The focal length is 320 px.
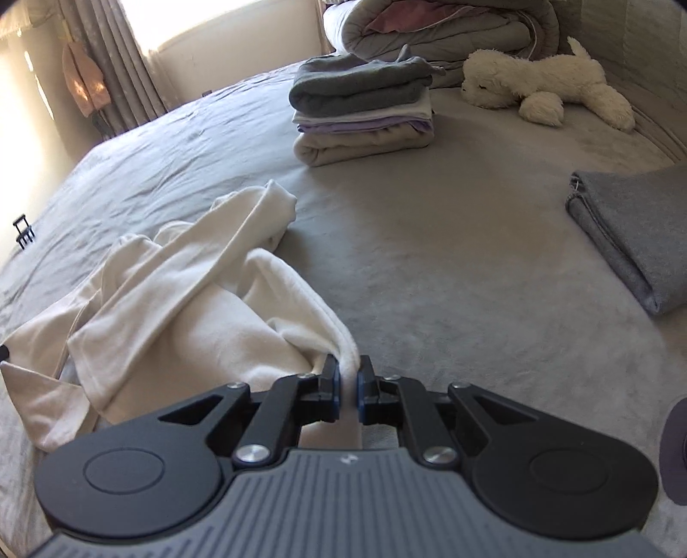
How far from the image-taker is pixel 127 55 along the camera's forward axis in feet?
4.814

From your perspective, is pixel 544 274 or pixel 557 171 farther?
pixel 557 171

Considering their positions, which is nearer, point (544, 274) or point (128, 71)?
point (544, 274)

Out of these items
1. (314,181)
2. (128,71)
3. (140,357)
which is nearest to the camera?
(140,357)

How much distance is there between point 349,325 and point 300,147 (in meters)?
0.284

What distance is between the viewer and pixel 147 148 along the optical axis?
33.09 inches

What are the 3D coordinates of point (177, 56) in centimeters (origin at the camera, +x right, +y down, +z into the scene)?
(-128.3, -173.8, 169.9)

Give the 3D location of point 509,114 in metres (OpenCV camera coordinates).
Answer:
(0.266, -0.279, 0.418)

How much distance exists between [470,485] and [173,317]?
7.52 inches

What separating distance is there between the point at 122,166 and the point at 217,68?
1645 millimetres

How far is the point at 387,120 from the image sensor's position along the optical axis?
34.9 cm

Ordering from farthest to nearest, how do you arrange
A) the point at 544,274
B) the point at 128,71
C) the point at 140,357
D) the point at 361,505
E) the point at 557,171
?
the point at 128,71, the point at 557,171, the point at 544,274, the point at 140,357, the point at 361,505

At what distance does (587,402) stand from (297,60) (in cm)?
252.0

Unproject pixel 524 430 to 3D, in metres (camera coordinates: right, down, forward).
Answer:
(0.040, 0.033, 0.059)

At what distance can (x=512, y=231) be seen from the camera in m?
0.266

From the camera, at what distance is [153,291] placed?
203 millimetres

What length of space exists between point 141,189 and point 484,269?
0.677m

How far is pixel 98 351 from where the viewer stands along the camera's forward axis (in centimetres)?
17.7

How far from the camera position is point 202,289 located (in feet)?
0.640

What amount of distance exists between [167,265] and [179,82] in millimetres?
2542

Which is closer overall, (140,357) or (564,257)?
(140,357)

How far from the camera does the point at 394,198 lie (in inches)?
13.19

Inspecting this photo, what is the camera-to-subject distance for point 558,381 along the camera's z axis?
17.1 centimetres
